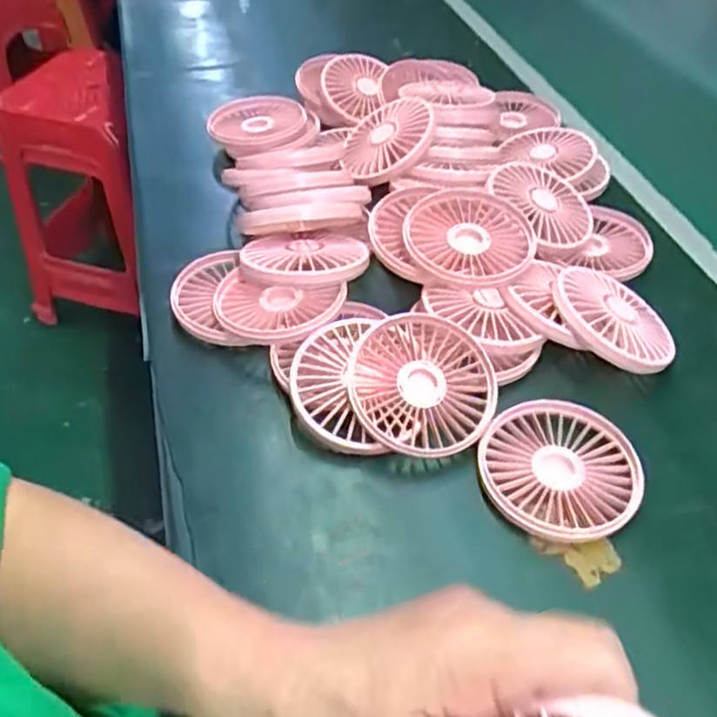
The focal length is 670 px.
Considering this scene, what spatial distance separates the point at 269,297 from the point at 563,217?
0.237 m

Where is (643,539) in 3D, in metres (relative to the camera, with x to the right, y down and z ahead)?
(0.153, 0.097, 0.359)

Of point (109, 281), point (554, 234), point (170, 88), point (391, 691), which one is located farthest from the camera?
point (109, 281)

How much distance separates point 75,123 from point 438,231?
83.4 centimetres

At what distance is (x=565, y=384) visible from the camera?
0.421m

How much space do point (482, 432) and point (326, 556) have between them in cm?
11.4

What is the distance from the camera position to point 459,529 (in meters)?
0.364

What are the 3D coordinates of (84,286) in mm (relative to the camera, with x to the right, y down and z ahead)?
(-516, -135, 1263)

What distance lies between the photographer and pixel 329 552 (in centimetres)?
35.4

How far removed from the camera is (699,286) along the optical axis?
49.2 cm

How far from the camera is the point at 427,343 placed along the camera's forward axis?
1.363 feet

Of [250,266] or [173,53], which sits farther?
[173,53]

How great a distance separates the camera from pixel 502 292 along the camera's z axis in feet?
1.455

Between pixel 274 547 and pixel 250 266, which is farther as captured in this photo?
pixel 250 266

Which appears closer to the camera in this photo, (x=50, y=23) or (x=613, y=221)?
(x=613, y=221)

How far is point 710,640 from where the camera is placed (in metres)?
0.326

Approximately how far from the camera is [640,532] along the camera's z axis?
14.22 inches

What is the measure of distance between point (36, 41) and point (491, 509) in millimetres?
1747

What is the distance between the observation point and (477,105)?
60.5 centimetres

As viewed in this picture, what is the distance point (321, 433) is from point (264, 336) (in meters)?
0.081

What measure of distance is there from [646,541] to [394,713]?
22.4 cm

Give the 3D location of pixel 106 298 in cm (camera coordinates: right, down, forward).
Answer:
(-48.1, -11.4, 128.0)

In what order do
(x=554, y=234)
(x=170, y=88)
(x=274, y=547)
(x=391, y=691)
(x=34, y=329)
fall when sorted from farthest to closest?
1. (x=34, y=329)
2. (x=170, y=88)
3. (x=554, y=234)
4. (x=274, y=547)
5. (x=391, y=691)
